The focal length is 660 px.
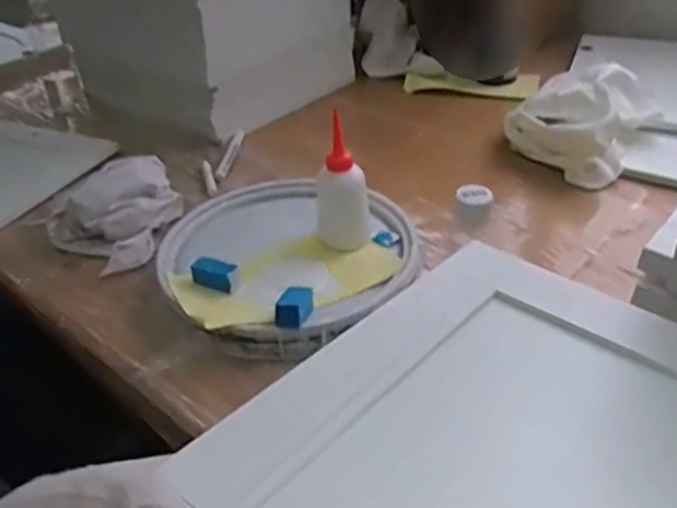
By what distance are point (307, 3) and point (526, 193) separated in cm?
46.4

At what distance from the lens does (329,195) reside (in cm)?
74.0

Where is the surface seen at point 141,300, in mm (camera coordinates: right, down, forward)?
(-218, 52, 744)

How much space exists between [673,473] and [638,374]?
0.058 meters

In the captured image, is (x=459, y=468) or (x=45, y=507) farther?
(x=459, y=468)

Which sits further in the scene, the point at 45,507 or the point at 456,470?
the point at 456,470

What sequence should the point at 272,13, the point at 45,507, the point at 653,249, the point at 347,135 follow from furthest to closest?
the point at 347,135
the point at 272,13
the point at 653,249
the point at 45,507

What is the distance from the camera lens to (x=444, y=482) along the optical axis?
1.230 ft

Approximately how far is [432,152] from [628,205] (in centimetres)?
40.7

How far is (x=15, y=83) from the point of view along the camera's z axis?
1.284m

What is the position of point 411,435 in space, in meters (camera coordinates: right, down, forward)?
(0.042, 0.104, 0.373)

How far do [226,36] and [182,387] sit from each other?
53.2 cm

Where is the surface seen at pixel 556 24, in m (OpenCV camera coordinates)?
(0.480, -0.506, 1.429)

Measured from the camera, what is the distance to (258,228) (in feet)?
2.782

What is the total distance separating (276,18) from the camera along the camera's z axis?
1022 millimetres

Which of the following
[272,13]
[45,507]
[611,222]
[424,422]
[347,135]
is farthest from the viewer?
[347,135]

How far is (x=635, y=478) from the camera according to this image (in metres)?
0.370

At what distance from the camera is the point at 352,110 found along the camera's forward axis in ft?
3.832

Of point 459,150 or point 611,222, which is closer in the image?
point 611,222

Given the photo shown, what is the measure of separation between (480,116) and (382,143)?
19.0cm

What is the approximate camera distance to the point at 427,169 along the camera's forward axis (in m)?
1.173

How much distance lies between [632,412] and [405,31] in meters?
1.059

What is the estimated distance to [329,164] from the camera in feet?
2.359
